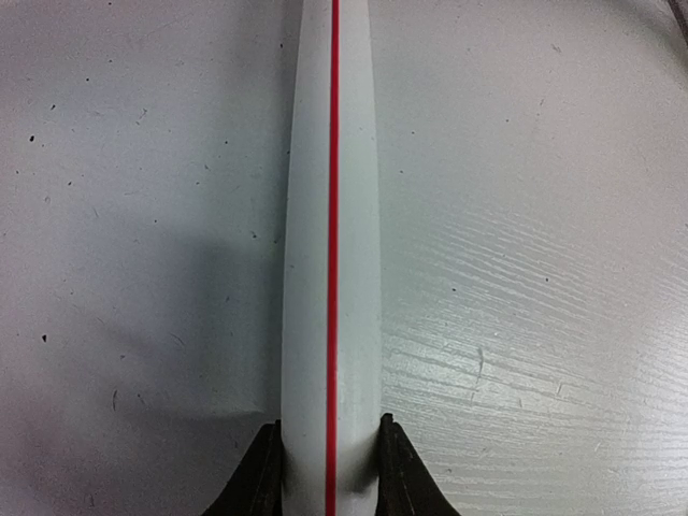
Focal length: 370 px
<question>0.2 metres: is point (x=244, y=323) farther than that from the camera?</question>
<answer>no</answer>
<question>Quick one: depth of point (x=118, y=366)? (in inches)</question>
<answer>It's about 4.0 inches away.</answer>
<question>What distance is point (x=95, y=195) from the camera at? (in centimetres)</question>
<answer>Roughly 11.6 centimetres from the viewpoint.</answer>
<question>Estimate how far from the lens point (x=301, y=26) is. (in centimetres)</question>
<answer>About 13.1 centimetres.</answer>
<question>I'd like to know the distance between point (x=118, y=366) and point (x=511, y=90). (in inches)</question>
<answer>Looks like 7.1 inches.</answer>
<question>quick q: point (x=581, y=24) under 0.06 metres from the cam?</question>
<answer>no</answer>
